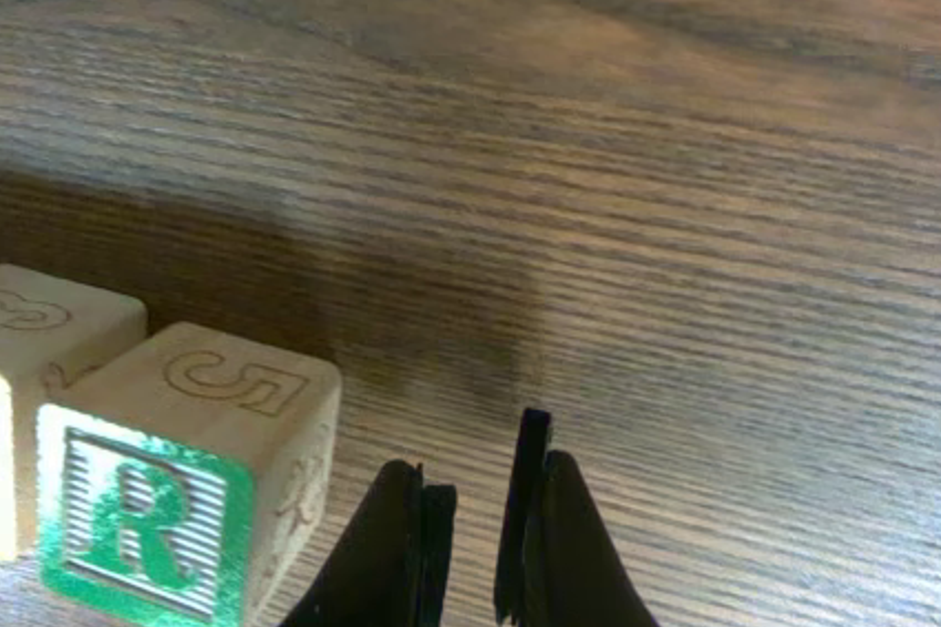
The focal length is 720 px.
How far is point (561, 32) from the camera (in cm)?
9.3
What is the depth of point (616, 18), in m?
0.09
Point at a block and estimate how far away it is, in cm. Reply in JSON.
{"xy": [189, 433], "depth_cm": 8.9}
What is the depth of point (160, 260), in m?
0.12
